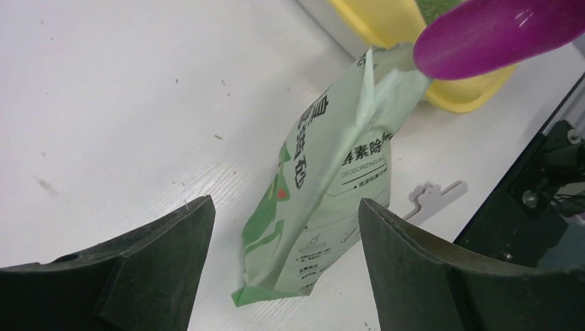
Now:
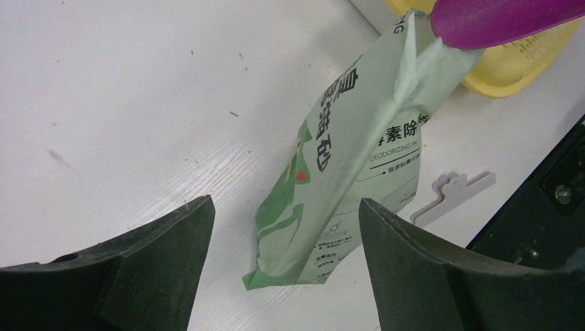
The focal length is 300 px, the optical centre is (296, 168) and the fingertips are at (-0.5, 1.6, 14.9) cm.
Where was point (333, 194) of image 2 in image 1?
[307, 209]
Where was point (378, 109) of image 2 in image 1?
[342, 133]
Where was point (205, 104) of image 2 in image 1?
[190, 129]
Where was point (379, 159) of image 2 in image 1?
[350, 175]
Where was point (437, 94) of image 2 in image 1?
[396, 115]
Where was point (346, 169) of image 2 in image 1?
[316, 186]
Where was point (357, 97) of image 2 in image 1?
[327, 121]
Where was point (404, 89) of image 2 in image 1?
[364, 114]
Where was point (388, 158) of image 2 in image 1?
[358, 174]
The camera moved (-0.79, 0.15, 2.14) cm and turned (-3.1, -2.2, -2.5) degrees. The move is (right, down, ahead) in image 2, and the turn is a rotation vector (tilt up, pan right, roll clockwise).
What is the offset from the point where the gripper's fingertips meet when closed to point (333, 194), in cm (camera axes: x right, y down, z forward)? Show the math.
Match in image 1: (307, 209)
Lens distortion: small
Corrected for the turn = (307, 209) rotated by (3.1, 2.2, 2.5) degrees = (317, 193)
Shift in x = 317 - 333 = -16 px
Pixels from centre = 317 - 296 = 21 px
Depth = (focal length * move right - pixels from centre * move ahead) / shift = (300 * (-0.79) - 21 * 2.14) / (-16) = (-237 - 44.94) / (-16) = -281.94 / (-16) = 17.6 cm
Right of the camera = (x - centre x) * depth / focal length = (333 - 296) * 17.6 / 300 = 2.2 cm
Down from the camera = (y - centre y) * depth / focal length = (194 - 168) * 17.6 / 300 = 1.5 cm
Offset = (right, down, depth) - fingertips = (2.2, 1.5, 17.6) - (-0.5, 1.6, 14.9) = (2.7, -0.1, 2.7) cm
Between the fingers? no
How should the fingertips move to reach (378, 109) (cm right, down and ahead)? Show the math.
Match in image 1: (342, 133)
Lens distortion: small
Corrected for the turn = (342, 133) rotated by (3.1, 2.2, 2.5) degrees = (356, 118)
Shift in x = 356 - 378 = -22 px
Pixels from centre = 356 - 296 = 60 px
Depth = (focal length * move right - pixels from centre * move ahead) / shift = (300 * (-0.79) - 60 * 2.14) / (-22) = (-237 - 128.4) / (-22) = -365.4 / (-22) = 16.6 cm
Right of the camera = (x - centre x) * depth / focal length = (378 - 296) * 16.6 / 300 = 4.5 cm
Down from the camera = (y - centre y) * depth / focal length = (109 - 168) * 16.6 / 300 = -3.3 cm
Offset = (right, down, depth) - fingertips = (4.5, -3.3, 16.6) - (-0.5, 1.6, 14.9) = (5.0, -4.9, 1.7) cm
Between the fingers? no
